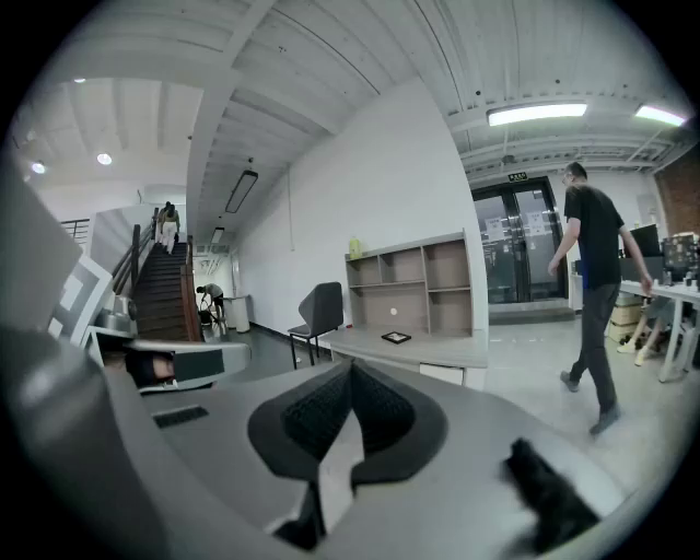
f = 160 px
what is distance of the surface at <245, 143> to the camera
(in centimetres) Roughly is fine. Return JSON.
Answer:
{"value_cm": 148}
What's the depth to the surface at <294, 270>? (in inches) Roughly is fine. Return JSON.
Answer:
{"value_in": 82}
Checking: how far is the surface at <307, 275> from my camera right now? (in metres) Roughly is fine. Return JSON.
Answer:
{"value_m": 1.91}
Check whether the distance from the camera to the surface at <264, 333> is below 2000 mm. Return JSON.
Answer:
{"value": false}
